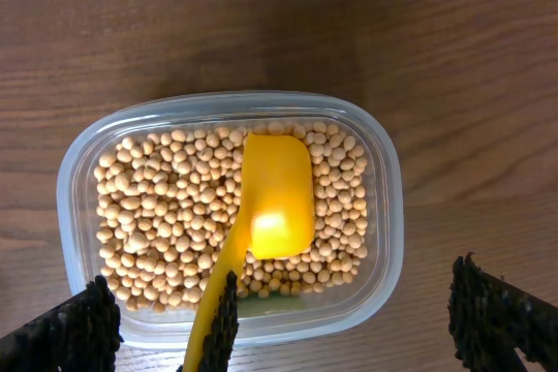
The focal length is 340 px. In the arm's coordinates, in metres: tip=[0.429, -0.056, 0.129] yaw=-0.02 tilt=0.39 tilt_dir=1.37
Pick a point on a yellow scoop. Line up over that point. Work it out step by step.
Yellow scoop: pixel (273, 226)
Going straight down, the gripper lands at: (264, 253)
Gap right in the picture ≈ 0.004 m
Gap up in the picture ≈ 0.013 m
Picture right, in the arm's axes = (cos(yaw), sin(yaw)) = (cos(-0.02), sin(-0.02)) = (1.000, -0.020)
Picture up, in the arm's axes = (-sin(yaw), cos(yaw)) = (0.020, 1.000)
Move = gap right × picture right + gap up × picture up = 0.004 × (1.000, -0.020) + 0.013 × (0.020, 1.000) = (0.004, 0.013) m
New position = tip + move = (0.429, -0.056) + (0.004, 0.013) = (0.433, -0.043) m
Length of the move = √(0.004² + 0.013²) = 0.014 m
Lined up to begin with (within 0.02 m)? 0.014 < 0.02, so yes
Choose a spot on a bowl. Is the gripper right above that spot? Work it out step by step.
Bowl: pixel (280, 319)
Going straight down, the gripper lands at: (264, 253)
Gap right in the picture ≈ 0.009 m
Gap up in the picture ≈ -0.036 m
Picture right, in the arm's axes = (cos(yaw), sin(yaw)) = (cos(-0.02), sin(-0.02)) = (1.000, -0.020)
Picture up, in the arm's axes = (-sin(yaw), cos(yaw)) = (0.020, 1.000)
Move = gap right × picture right + gap up × picture up = 0.009 × (1.000, -0.020) + (-0.036) × (0.020, 1.000) = (0.008, -0.036) m
New position = tip + move = (0.429, -0.056) + (0.008, -0.036) = (0.437, -0.092) m
Length of the move = √(0.008² + (-0.036)²) = 0.037 m
Lined up (within 0.02 m)? 0.037 ≥ 0.02, so no
